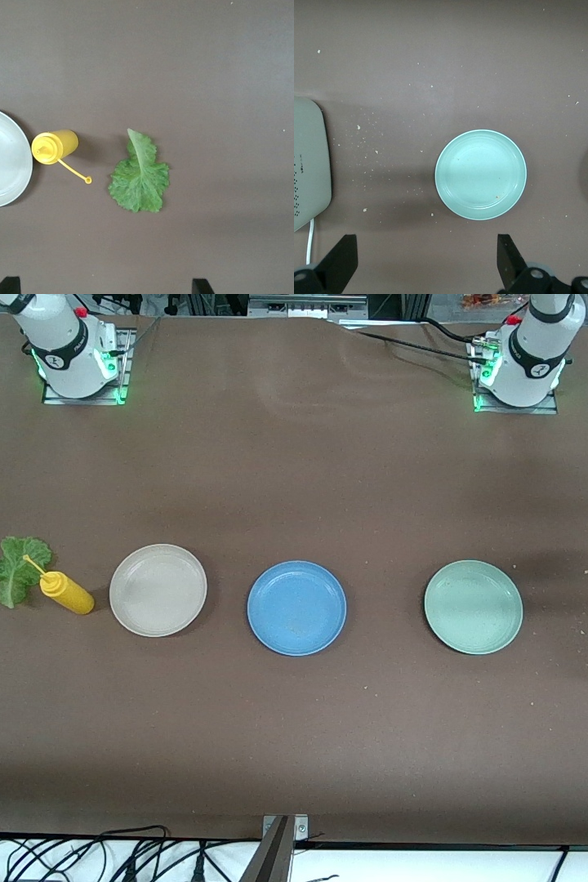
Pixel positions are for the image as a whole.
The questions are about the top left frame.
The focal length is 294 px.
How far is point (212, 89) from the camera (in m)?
0.542
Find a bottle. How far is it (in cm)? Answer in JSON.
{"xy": [55, 145], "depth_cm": 42.3}
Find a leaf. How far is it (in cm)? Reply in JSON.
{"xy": [140, 175], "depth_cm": 56.1}
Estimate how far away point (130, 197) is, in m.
0.576
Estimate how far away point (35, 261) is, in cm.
63.0
